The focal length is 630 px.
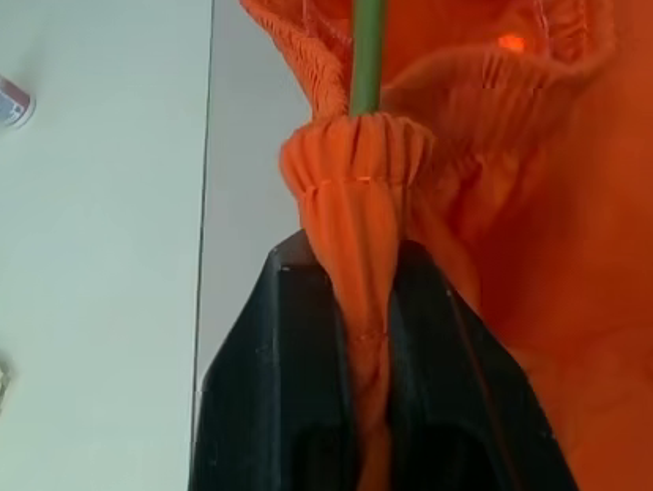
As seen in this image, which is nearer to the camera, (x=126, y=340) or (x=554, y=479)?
(x=554, y=479)

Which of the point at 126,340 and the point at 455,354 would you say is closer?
the point at 455,354

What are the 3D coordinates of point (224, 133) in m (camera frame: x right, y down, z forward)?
(-0.069, -0.076, 0.414)

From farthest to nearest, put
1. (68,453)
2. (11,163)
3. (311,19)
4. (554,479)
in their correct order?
(11,163), (68,453), (311,19), (554,479)

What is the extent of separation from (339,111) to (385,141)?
1.5 cm

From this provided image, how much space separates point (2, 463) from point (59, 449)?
50mm

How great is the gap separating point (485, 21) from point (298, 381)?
97 millimetres

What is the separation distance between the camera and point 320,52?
0.096 meters

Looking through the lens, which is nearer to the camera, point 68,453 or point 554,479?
point 554,479

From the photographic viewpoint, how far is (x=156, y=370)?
0.352 meters

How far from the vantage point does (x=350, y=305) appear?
7.1cm

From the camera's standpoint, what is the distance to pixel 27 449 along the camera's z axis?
1.225ft

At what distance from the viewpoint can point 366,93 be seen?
0.084m

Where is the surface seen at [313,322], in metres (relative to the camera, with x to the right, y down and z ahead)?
(-0.002, 0.008, 0.066)

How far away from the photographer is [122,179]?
44.7cm

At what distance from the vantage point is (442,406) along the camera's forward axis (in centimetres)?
6.2

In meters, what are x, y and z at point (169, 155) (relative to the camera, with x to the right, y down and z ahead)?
(-0.112, -0.064, 0.433)

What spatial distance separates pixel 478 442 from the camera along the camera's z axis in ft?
0.199

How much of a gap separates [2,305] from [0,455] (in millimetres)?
118

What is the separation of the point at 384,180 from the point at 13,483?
0.382 metres

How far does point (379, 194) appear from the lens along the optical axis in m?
0.074

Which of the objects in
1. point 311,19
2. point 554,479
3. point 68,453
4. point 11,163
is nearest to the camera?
point 554,479

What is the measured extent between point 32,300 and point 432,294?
0.428 m
